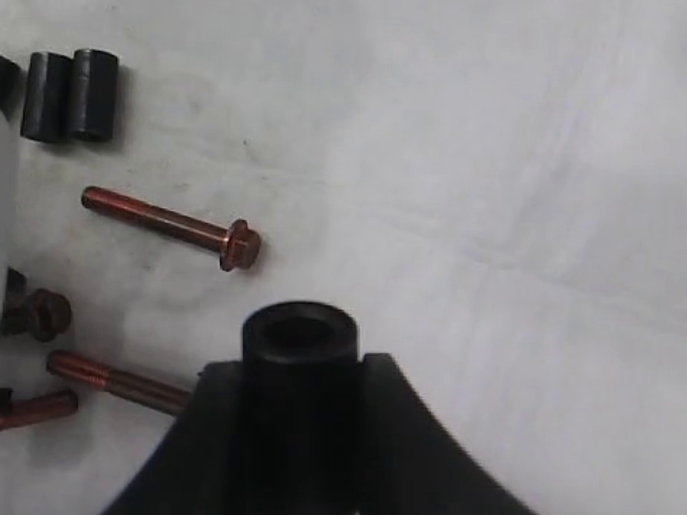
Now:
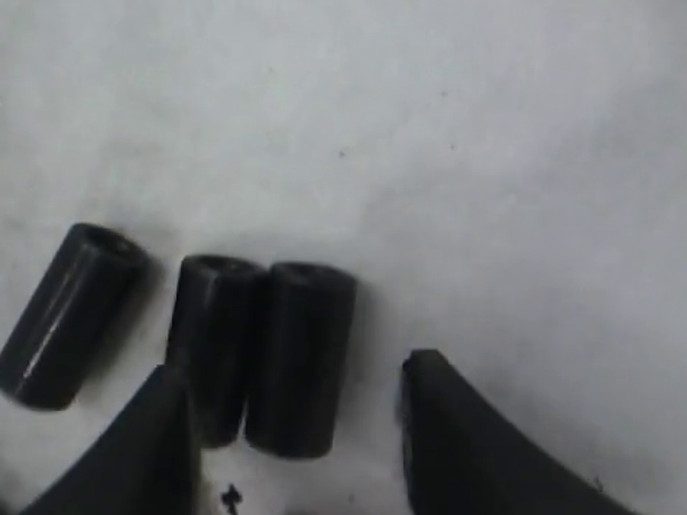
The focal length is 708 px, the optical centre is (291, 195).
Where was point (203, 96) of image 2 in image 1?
out of view
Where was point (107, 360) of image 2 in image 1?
[17, 104]
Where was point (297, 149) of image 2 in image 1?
out of view
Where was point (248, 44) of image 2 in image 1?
out of view
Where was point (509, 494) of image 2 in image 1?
on the gripper
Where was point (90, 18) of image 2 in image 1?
out of view
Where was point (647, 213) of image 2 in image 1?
out of view
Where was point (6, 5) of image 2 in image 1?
out of view
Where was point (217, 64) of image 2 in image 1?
out of view
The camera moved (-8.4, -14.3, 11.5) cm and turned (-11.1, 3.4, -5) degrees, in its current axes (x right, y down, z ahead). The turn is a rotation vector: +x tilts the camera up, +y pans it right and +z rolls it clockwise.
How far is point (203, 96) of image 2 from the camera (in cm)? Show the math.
Match in image 1: out of view, so can't triangulate
Depth by eye ≈ 15.6 cm
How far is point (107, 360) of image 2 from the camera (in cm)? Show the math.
Match in image 1: (17, 104)
Lens distortion: small
Without the rotation = (17, 104) rotated by (11.1, -3.4, 5) degrees = (-32, -73)
Shift in y = -73 - 360 = -433 px
Pixels from centre = -73 - 195 = -268 px
Depth = (focal length * move down - pixels from centre * move ahead) / shift = (708 * (-14.3) - (-268) * 11.5) / (-433) = (-10124.4 - (-3082)) / (-433) = -7042.4 / (-433) = 16.3 cm
